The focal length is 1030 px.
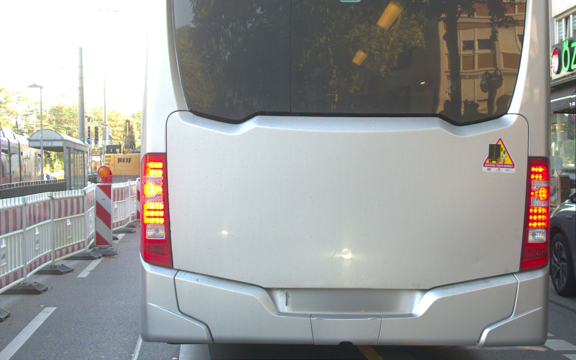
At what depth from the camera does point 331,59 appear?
20.0 feet

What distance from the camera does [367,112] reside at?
242 inches

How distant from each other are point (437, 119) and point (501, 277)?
1.01 meters

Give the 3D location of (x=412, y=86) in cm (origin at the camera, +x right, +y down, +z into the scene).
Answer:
(74, -53, 607)

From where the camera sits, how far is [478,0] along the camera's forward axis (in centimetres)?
609

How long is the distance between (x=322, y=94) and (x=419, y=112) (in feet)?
1.92

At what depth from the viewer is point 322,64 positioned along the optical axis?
239 inches

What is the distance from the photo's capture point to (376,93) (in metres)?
6.07

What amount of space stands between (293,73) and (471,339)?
6.20 feet

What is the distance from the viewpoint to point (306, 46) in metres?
6.07

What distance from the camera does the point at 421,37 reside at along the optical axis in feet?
20.0

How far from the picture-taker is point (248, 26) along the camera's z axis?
610 cm

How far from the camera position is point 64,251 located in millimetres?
14403

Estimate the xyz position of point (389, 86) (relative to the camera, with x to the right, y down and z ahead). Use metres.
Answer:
(0.61, -0.53, 6.06)

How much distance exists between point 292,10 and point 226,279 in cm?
162

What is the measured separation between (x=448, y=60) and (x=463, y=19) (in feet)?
0.86

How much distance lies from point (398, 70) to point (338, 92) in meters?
0.38

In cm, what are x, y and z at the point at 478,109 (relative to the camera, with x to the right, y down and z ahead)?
(114, -39, 610)
